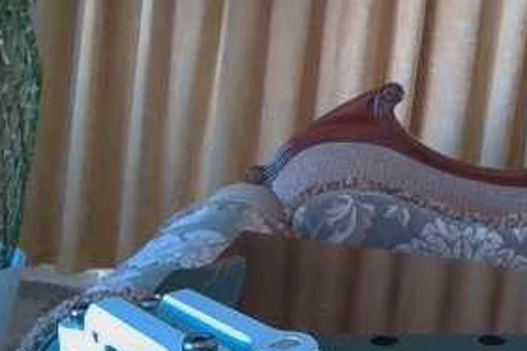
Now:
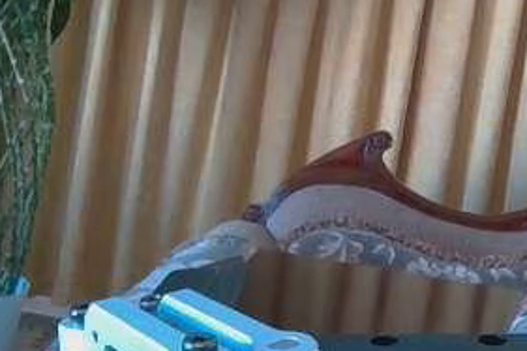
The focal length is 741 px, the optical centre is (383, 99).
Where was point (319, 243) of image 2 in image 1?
[327, 206]
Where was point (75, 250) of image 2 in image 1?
[78, 216]
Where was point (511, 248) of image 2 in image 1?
out of view
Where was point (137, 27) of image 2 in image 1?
out of view
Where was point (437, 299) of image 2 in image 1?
[457, 290]
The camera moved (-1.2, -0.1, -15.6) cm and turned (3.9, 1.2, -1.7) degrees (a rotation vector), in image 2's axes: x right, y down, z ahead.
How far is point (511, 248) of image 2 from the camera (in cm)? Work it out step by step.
Same point in image 1: out of view, so can't triangulate
Depth ~ 195.4 cm
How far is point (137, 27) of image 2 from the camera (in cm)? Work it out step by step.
Same point in image 1: out of view, so can't triangulate
Depth ~ 261.9 cm
